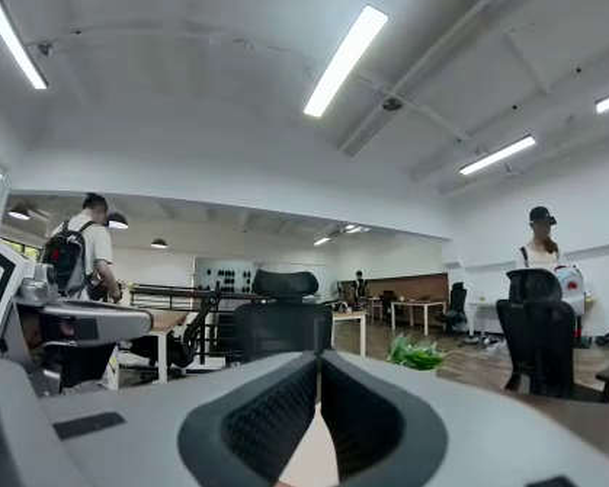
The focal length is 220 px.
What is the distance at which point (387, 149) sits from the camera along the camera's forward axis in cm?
348.0

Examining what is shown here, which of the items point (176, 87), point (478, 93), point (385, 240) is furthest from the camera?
point (385, 240)

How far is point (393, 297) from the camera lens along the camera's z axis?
5.319 meters

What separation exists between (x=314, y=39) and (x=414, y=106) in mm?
1388

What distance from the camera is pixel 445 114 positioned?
2.480 meters

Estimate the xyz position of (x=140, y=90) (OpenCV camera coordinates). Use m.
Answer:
(-2.529, -2.300, 2.515)

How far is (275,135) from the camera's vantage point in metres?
3.205

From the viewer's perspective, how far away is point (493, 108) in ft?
6.886

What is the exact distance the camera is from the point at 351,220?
11.072 feet

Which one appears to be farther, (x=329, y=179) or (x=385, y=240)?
(x=385, y=240)

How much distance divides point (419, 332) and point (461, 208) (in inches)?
112.52

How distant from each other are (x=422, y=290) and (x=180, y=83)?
6259mm

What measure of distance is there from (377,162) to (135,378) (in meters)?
4.726

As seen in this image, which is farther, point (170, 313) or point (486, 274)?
point (486, 274)

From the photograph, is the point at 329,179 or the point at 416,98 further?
the point at 329,179

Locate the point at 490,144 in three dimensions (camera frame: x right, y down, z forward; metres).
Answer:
(3.047, -1.654, 2.721)

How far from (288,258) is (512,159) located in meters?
4.915

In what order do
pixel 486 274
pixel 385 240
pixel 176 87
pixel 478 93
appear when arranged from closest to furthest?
1. pixel 478 93
2. pixel 176 87
3. pixel 486 274
4. pixel 385 240

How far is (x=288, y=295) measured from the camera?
3.842 ft

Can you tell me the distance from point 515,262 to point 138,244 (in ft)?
26.362

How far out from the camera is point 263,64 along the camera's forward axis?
7.328ft

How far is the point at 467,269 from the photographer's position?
383.7cm

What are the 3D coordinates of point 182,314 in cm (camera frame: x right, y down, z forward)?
(-131.2, 75.7, 213.7)
